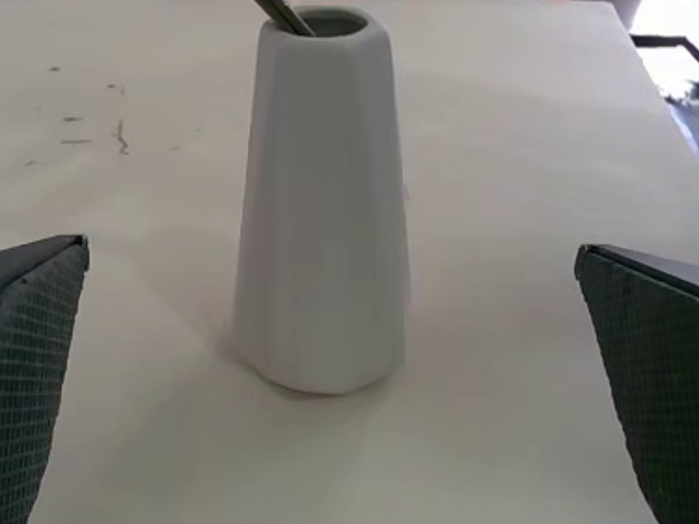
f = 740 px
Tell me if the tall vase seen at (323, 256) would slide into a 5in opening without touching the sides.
Yes.
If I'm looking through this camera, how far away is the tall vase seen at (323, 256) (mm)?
261mm.
